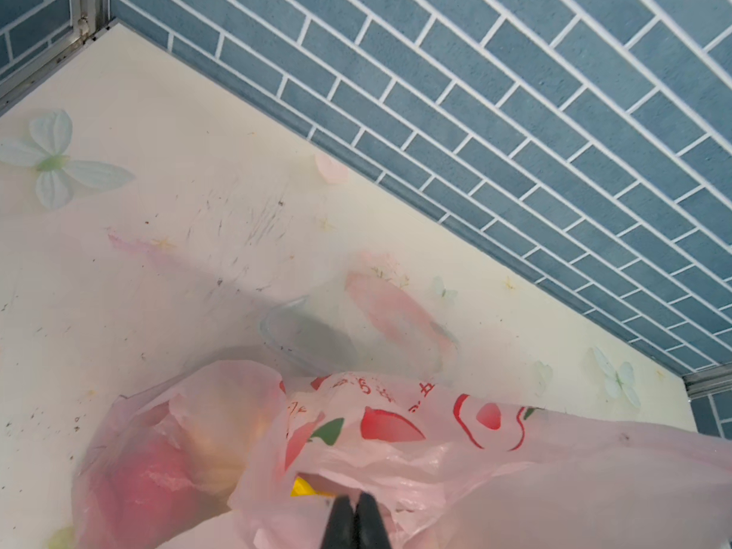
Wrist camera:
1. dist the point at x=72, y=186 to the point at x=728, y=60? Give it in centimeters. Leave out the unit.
68.6
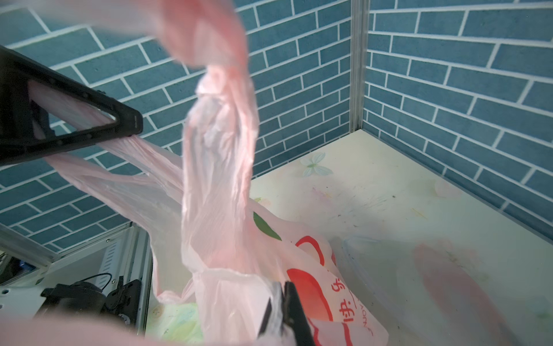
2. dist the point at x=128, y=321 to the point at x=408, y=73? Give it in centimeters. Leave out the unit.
79.7
